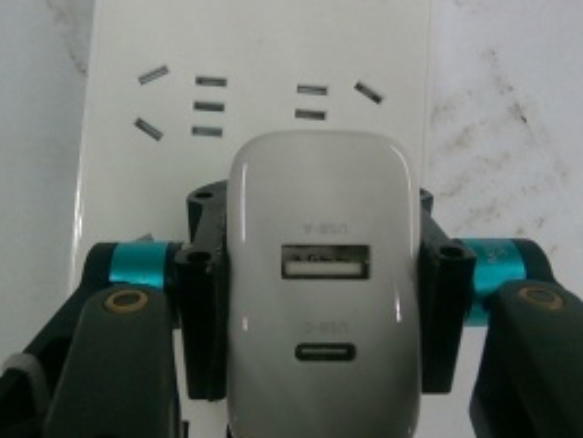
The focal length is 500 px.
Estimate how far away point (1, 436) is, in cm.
6.0
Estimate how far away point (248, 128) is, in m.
0.121
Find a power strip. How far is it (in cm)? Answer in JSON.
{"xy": [237, 57], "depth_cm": 12.2}
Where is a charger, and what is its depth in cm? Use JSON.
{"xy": [323, 194], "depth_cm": 9.0}
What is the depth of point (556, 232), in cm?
15.3
